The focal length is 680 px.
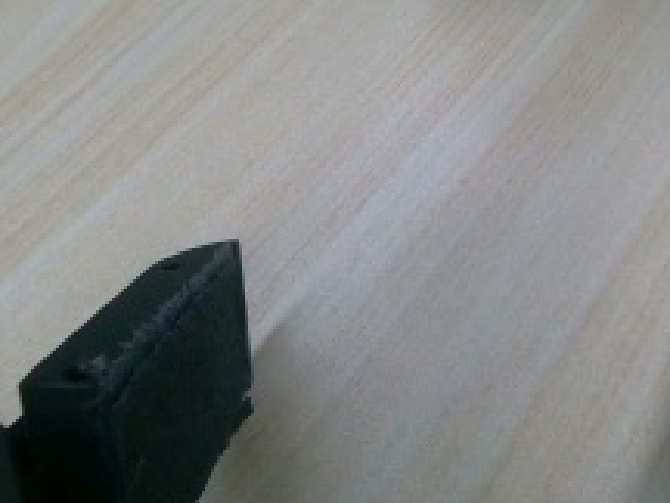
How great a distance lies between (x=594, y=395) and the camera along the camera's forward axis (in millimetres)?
97

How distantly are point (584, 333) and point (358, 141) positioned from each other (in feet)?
0.18

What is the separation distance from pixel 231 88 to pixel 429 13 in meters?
0.04

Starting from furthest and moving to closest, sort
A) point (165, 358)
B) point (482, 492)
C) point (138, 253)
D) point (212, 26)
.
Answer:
point (212, 26) → point (138, 253) → point (482, 492) → point (165, 358)

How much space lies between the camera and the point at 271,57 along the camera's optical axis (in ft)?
0.45

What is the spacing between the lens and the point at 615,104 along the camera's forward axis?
121 millimetres

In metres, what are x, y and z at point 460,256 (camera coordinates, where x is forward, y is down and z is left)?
(0.112, 0.001, -0.021)

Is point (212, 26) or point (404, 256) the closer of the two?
point (404, 256)

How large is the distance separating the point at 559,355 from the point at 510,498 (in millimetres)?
23

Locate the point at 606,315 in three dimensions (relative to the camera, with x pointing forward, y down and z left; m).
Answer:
(0.103, 0.010, -0.043)

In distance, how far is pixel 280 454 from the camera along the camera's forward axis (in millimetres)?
102

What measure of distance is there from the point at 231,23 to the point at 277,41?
1.1 centimetres

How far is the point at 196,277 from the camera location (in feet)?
0.27

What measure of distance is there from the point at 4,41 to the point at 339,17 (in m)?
0.07

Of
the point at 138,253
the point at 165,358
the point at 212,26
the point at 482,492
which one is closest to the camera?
the point at 165,358

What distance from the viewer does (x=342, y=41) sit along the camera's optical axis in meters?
0.14

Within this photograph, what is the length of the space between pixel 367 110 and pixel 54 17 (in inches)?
2.80

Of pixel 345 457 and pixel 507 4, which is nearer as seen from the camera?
pixel 345 457

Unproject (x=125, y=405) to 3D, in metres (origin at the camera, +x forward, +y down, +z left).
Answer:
(0.067, 0.014, 0.019)

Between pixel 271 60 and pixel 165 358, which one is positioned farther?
pixel 271 60

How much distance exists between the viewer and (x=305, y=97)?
0.13 meters

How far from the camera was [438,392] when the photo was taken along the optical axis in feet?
0.33

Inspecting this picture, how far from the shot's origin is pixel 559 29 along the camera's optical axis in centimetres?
13.1
